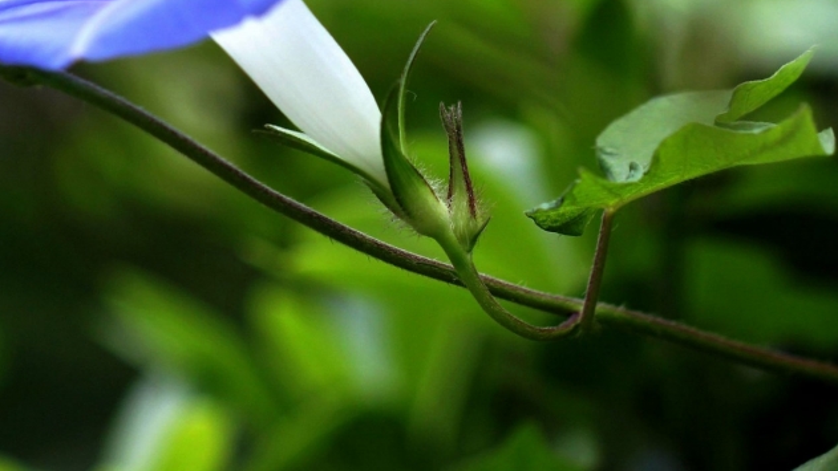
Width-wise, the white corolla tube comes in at 1.1 cm.
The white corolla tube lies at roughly 19.9 cm from the camera.
